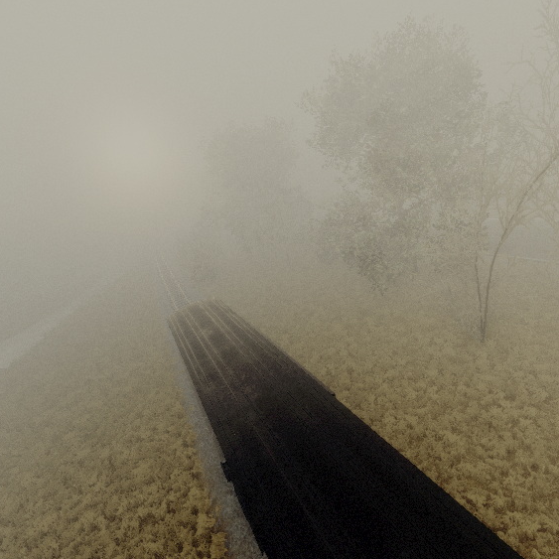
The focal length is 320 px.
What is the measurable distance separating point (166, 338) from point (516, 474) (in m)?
26.5

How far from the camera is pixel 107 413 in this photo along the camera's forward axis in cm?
2113

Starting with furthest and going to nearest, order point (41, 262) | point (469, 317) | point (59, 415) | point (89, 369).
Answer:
point (41, 262) > point (89, 369) > point (59, 415) > point (469, 317)

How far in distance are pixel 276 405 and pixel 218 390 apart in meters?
2.63

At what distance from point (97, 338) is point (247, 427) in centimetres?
3246

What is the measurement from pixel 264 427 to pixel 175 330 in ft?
33.7

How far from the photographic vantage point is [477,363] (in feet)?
54.2

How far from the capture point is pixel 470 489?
11557 mm

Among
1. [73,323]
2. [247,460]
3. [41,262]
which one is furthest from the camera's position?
[41,262]

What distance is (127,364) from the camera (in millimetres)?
27285

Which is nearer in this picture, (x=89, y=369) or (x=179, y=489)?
(x=179, y=489)

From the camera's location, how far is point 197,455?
1600 cm

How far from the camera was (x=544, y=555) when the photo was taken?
9483 mm

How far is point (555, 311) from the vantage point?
1837 centimetres

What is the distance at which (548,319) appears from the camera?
1829cm

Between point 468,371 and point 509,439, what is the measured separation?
13.3ft

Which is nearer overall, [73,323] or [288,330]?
[288,330]

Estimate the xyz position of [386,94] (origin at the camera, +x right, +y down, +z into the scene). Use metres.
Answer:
(7.49, -12.95, 21.84)

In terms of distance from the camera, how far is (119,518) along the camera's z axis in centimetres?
1427

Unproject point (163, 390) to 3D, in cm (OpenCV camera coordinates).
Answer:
(-804, 765, 2215)

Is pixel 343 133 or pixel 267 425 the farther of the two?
pixel 343 133

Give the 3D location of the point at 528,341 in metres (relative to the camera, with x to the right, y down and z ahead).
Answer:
(13.19, 3.24, 17.15)
